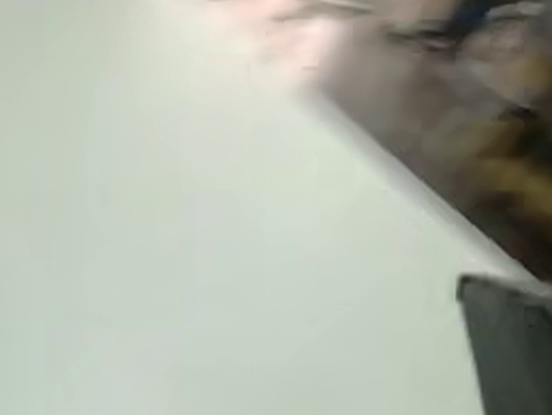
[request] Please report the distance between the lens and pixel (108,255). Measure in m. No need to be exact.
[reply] Approximately 0.39 m.
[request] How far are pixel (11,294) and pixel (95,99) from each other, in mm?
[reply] My estimate is 272 mm.
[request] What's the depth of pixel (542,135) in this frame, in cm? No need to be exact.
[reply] Close to 251 cm.
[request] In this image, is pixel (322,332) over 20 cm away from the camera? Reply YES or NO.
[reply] YES.
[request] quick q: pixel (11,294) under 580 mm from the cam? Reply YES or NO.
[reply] YES.
